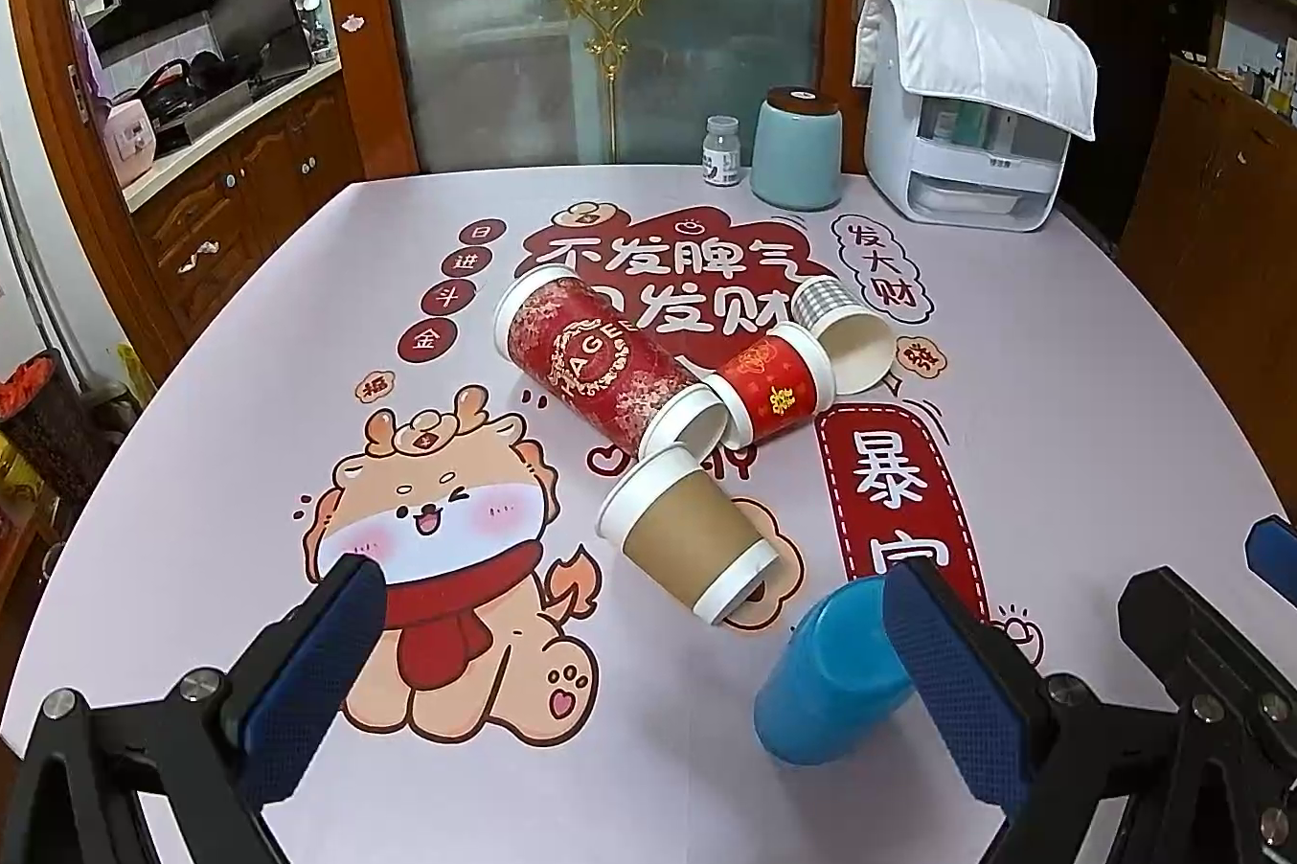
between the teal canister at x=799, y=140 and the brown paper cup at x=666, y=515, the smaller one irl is the brown paper cup.
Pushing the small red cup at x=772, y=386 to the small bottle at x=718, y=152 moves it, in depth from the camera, farther
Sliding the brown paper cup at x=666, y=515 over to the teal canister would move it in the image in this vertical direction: up.
